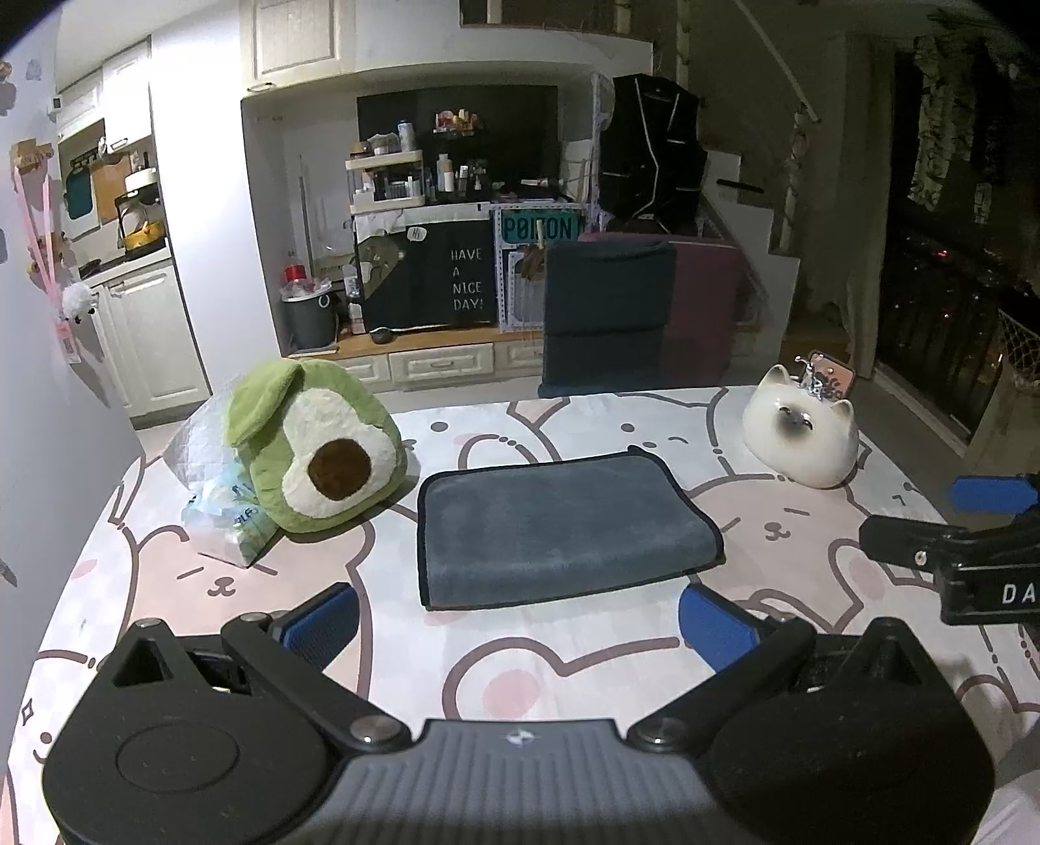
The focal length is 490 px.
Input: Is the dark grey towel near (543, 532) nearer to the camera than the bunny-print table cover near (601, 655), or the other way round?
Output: Of the bunny-print table cover near (601, 655) and the dark grey towel near (543, 532), the lower depth value goes to the bunny-print table cover.
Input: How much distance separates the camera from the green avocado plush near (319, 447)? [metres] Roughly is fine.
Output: The distance between the lens and the green avocado plush near (319, 447) is 0.47 metres.
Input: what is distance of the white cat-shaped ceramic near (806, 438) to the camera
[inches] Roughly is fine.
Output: The white cat-shaped ceramic near (806, 438) appears at a camera distance of 21 inches.
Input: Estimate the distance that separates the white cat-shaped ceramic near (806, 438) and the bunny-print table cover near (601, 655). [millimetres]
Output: Straight-line distance, the white cat-shaped ceramic near (806, 438) to the bunny-print table cover near (601, 655): 379 millimetres.
